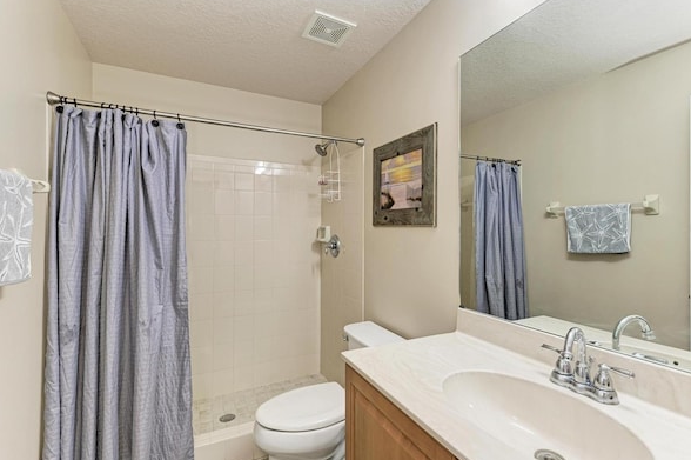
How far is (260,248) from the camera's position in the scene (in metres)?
2.52

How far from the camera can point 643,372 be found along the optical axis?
2.48ft

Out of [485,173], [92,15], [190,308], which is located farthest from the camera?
[190,308]

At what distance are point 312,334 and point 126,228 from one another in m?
1.62

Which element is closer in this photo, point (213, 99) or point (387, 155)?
point (387, 155)

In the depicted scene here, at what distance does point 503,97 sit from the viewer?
1.20 meters

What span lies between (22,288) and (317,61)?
1.78 metres

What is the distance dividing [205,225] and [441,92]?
1.80m

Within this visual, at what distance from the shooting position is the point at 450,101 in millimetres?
1367

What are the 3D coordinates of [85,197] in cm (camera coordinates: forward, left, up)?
(150, 118, 15)

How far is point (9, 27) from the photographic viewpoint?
3.53ft

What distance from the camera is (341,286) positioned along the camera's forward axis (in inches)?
91.6

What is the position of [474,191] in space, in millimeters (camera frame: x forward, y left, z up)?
(1282, -522, 157)

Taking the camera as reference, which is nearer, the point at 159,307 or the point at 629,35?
the point at 629,35

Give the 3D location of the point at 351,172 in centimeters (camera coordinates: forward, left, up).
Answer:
(219, -5, 39)

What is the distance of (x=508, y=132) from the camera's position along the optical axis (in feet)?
3.85

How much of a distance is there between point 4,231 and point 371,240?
4.97 ft

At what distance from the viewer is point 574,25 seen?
0.96 meters

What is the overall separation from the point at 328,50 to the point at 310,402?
75.6 inches

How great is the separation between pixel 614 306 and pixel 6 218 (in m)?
1.67

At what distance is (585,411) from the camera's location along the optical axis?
2.46ft

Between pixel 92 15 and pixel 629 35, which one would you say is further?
pixel 92 15

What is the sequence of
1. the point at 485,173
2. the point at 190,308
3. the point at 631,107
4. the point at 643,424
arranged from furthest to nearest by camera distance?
1. the point at 190,308
2. the point at 485,173
3. the point at 631,107
4. the point at 643,424
